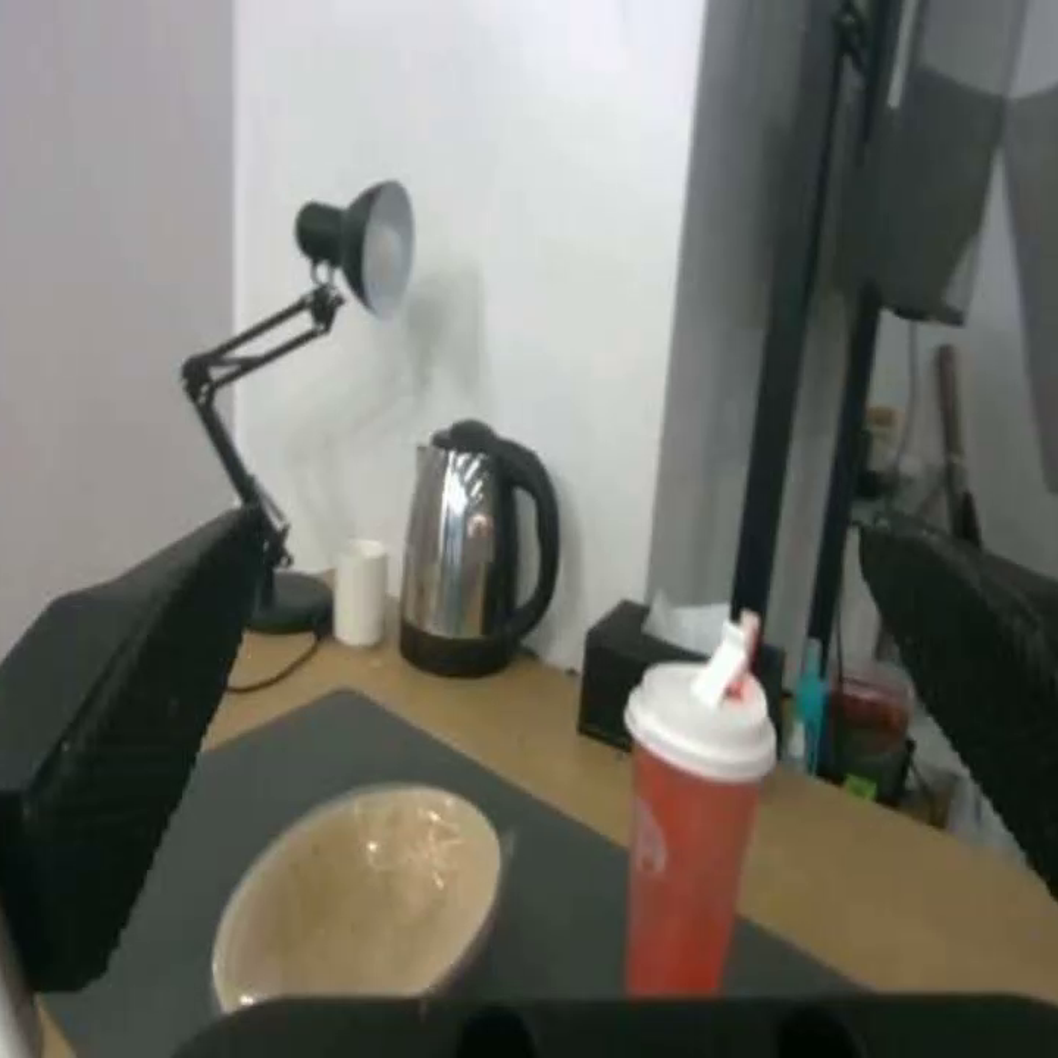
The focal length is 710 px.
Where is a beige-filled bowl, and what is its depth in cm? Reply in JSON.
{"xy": [369, 901], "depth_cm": 51.4}
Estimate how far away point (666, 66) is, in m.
0.800
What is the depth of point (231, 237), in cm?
128.4
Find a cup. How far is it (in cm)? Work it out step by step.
Pixel: (703, 758)
Opposite edges: (632, 830), (751, 830)
Size in pixels = 751 - 632 = 119 px
Physical size: about 6.9 cm
Distance = focal length * physical size / size in pixels = 710 * 6.9 / 119 = 41.2 cm
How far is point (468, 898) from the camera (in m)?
0.498
